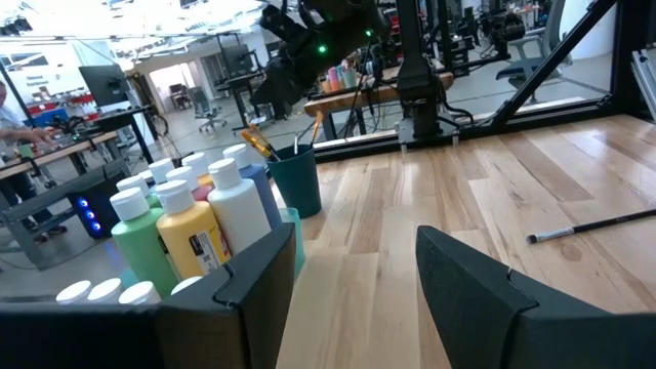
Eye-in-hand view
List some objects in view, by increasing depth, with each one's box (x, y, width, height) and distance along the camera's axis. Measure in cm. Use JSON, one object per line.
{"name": "yellow paint bottle", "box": [156, 180, 75, 99], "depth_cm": 27.2}
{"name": "green paint bottle", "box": [110, 188, 69, 109], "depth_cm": 28.1}
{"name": "white paint bottle", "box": [207, 158, 64, 98], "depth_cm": 29.9}
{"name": "dark green cup", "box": [268, 145, 54, 73], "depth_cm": 47.6}
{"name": "black computer tower", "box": [68, 172, 58, 67], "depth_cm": 291.8}
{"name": "black computer monitor", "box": [79, 65, 50, 42], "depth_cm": 295.9}
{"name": "gray office chair", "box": [188, 87, 40, 45], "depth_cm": 442.7}

